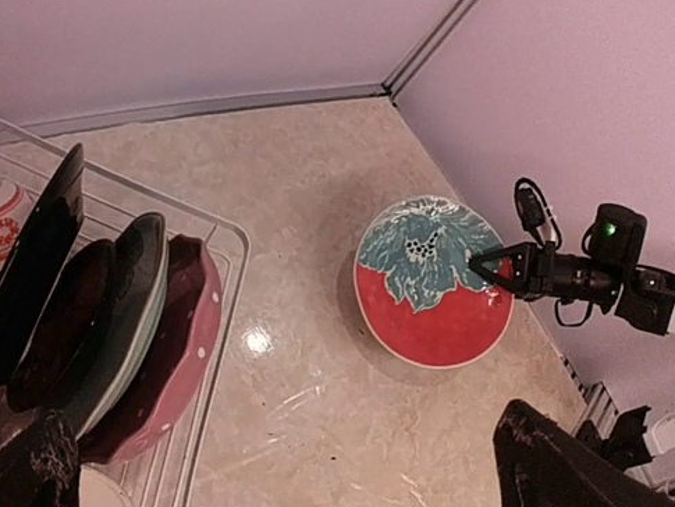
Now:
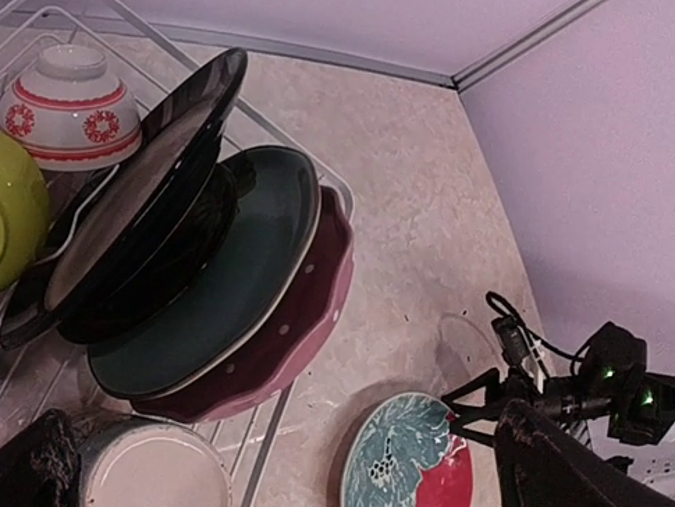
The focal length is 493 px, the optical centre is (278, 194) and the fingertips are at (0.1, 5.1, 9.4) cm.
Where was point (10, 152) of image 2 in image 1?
out of view
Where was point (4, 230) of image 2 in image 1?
out of view
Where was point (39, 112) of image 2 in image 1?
out of view
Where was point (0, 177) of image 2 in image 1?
out of view
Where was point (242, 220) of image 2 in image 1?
[136, 282]
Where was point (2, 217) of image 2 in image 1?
out of view
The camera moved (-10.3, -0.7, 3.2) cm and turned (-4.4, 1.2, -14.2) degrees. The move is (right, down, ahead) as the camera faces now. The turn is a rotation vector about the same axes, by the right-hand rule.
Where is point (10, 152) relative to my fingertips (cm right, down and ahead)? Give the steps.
Match in image 1: out of view, so can't triangulate
Depth by eye ≈ 26.3 cm
Right of the camera ≈ -15.9 cm
Down from the camera ≈ -2.5 cm
Offset = (right, down, depth) - fingertips = (-15.9, -2.5, 26.3) - (0.1, 5.1, 9.4) = (-16.0, -7.6, 16.9) cm
Would the fingertips close on that exact spot? no
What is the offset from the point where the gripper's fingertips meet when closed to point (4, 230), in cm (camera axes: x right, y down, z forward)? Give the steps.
Match in image 1: out of view, so can't triangulate
Depth by eye ≈ 24.6 cm
Right of the camera ≈ -15.3 cm
Down from the camera ≈ 2.0 cm
Offset = (right, down, depth) - fingertips = (-15.3, 2.0, 24.6) - (0.1, 5.1, 9.4) = (-15.4, -3.1, 15.2) cm
Would the fingertips close on that exact spot? no
